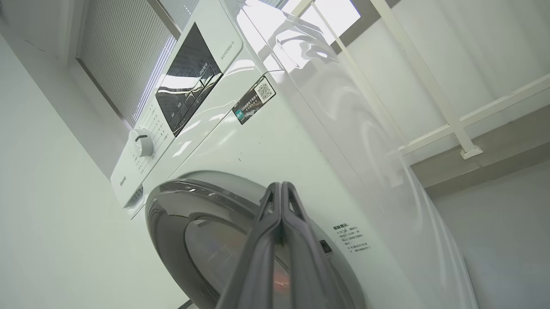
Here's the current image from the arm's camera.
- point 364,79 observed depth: 1017 mm
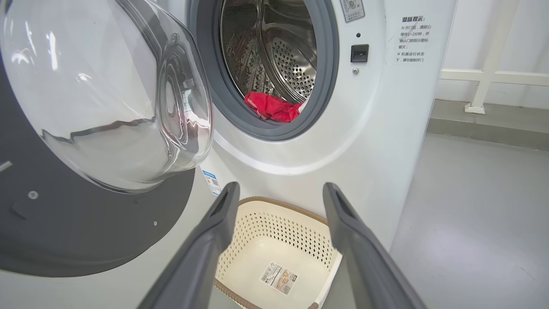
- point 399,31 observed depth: 227 mm
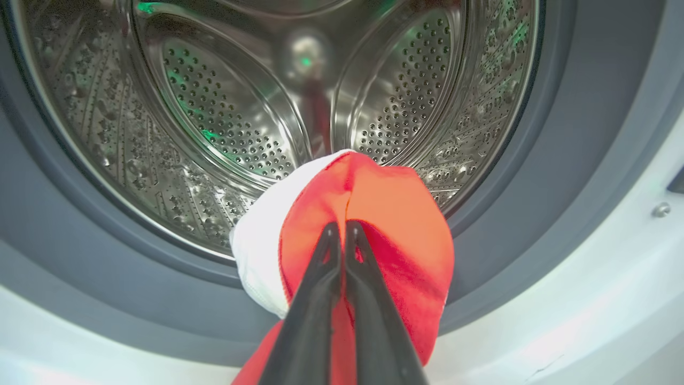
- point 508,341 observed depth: 170 mm
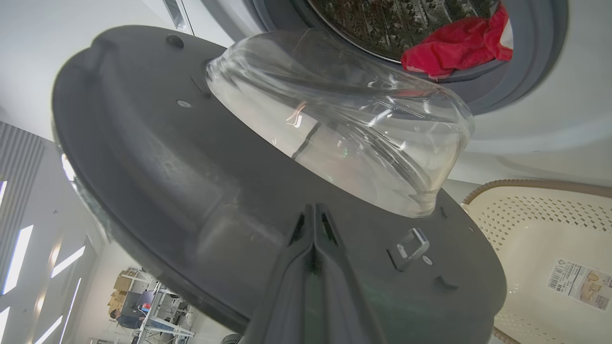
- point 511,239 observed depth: 466 mm
